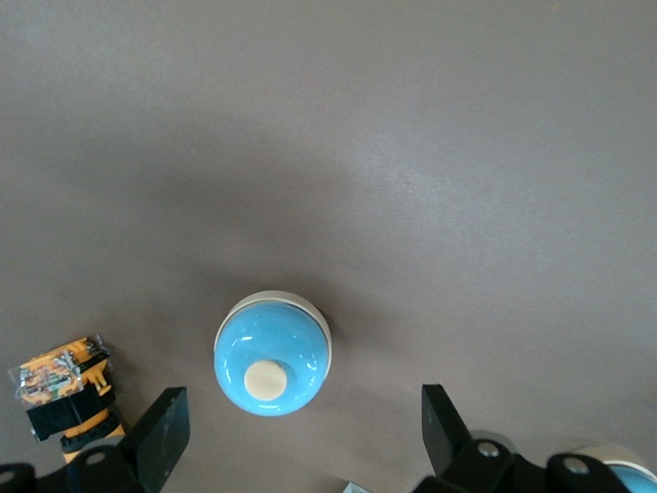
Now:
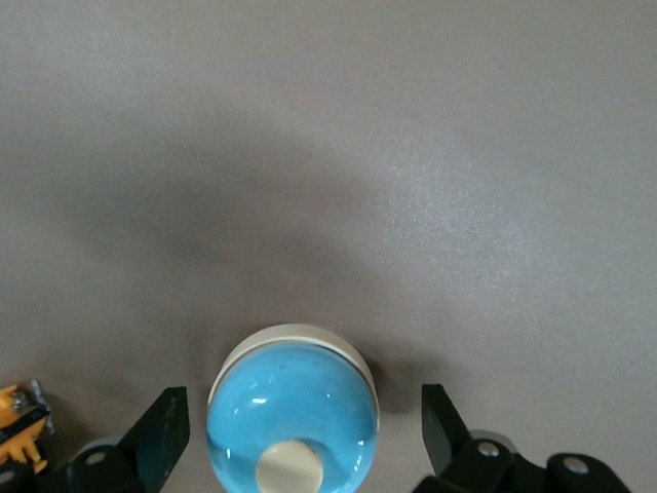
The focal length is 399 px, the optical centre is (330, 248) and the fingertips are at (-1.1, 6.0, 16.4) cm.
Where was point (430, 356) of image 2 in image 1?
[379, 307]
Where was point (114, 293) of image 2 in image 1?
[149, 270]
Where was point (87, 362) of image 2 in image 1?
[132, 320]
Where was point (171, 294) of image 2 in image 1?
[189, 270]
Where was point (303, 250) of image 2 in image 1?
[287, 228]
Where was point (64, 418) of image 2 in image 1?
[118, 359]
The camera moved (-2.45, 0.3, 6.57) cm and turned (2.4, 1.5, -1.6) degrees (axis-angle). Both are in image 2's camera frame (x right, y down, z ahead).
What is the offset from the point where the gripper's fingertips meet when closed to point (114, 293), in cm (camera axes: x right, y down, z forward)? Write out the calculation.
Same point in image 1: (149, 270)
Lens distortion: small
Without the rotation = (149, 270) rotated by (-2.4, -1.5, 1.6) degrees = (135, 282)
Parallax in x = 135 - 114 = 21 px
Pixels from centre = 135 - 330 = -195 px
Depth = (focal length * move right - pixels from centre * move ahead) / parallax = (399 * (-2.45) - (-195) * 6.57) / 21 = (-977.55 - (-1281.15)) / 21 = 303.6 / 21 = 14.5 cm
Right of the camera = (x - centre x) * depth / focal length = (114 - 330) * 14.5 / 399 = -7.8 cm
Down from the camera = (y - centre y) * depth / focal length = (293 - 248) * 14.5 / 399 = 1.6 cm
From the fingertips = (right, down, depth) - fingertips = (-7.8, 1.6, 14.5) - (-1.1, 6.0, 16.4) = (-6.7, -4.4, -1.9) cm
Would the fingertips close on that exact spot? no
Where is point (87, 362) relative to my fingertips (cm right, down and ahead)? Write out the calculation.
Same point in image 1: (132, 320)
Lens distortion: small
Without the rotation = (132, 320) rotated by (-2.4, -1.5, 1.6) degrees = (115, 333)
Parallax in y = 333 - 362 = -29 px
Pixels from centre = 333 - 248 = 85 px
Depth = (focal length * move down - pixels from centre * move ahead) / parallax = (399 * 0.3 - 85 * 6.57) / (-29) = (119.7 - 558.45) / (-29) = -438.75 / (-29) = 15.1 cm
Right of the camera = (x - centre x) * depth / focal length = (87 - 330) * 15.1 / 399 = -9.2 cm
Down from the camera = (y - centre y) * depth / focal length = (362 - 248) * 15.1 / 399 = 4.3 cm
From the fingertips = (right, down, depth) - fingertips = (-9.2, 4.3, 15.1) - (-1.1, 6.0, 16.4) = (-8.1, -1.7, -1.3) cm
Would the fingertips close on that exact spot? no
